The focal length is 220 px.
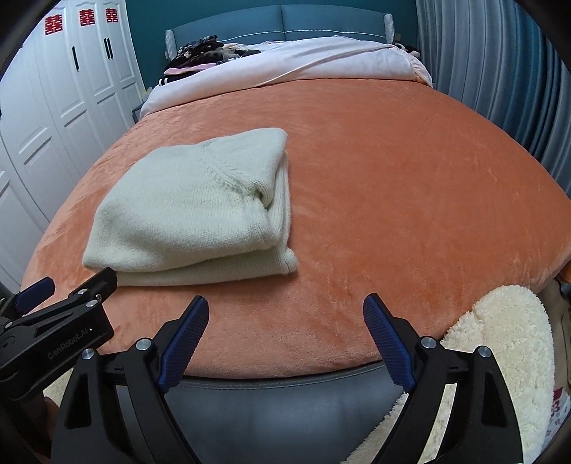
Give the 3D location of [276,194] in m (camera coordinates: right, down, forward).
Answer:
(-0.010, -0.044, 0.217)

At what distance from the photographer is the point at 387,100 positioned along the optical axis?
60.1 centimetres

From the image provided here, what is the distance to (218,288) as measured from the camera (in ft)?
0.673

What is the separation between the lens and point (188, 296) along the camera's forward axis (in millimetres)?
201

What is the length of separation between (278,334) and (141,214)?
17.3cm

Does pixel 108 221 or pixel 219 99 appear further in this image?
pixel 219 99

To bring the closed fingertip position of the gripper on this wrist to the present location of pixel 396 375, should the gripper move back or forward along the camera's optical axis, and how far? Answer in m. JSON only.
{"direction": "back", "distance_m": 0.064}

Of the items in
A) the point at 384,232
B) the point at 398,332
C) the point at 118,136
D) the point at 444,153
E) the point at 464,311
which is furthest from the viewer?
the point at 118,136

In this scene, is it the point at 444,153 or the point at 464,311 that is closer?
the point at 464,311

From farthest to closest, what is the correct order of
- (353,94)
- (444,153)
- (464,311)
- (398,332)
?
(353,94) → (444,153) → (464,311) → (398,332)

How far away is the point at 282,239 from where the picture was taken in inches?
7.59

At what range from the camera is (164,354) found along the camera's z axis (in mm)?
66

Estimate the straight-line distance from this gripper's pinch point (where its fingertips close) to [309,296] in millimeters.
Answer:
70

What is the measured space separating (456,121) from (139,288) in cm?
91.7

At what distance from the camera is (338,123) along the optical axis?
0.447 m

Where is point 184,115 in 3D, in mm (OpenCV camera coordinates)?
(-374, -452, 655)

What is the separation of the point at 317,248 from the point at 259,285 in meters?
0.070

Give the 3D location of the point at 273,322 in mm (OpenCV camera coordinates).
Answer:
(-11, 73, 180)

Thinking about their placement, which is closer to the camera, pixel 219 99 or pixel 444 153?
pixel 444 153

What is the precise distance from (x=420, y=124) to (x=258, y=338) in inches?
24.34

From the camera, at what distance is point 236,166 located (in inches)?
8.96

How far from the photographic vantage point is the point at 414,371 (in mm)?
58

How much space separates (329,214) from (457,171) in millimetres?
294

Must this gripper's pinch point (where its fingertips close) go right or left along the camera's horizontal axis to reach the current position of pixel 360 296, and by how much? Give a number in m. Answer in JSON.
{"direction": "right", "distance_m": 0.067}

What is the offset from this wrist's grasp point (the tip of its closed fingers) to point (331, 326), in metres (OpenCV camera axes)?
(0.037, 0.038, 0.045)

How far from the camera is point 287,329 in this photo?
17.6cm

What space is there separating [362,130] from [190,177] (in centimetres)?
37.4
